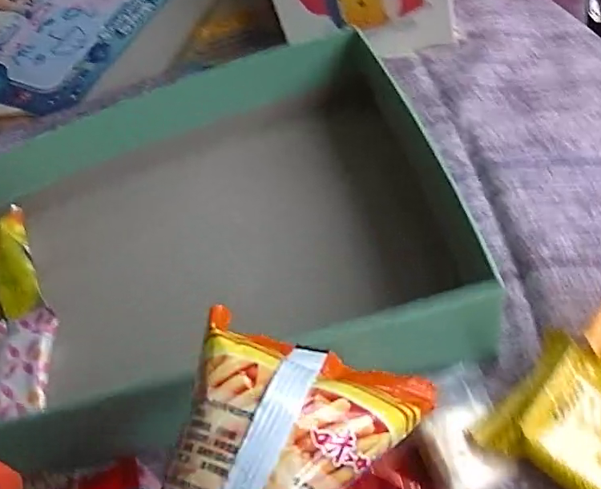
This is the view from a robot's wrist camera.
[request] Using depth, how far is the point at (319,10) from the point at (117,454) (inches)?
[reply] about 13.2 inches
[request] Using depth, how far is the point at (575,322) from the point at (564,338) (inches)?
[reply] about 0.7 inches
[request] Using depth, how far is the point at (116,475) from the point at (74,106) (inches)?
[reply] about 15.5 inches
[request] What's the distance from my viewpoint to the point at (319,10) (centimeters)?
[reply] about 42.2 centimeters
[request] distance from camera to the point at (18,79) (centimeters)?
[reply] about 50.7 centimeters
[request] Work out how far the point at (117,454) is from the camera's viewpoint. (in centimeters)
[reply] about 26.5 centimeters
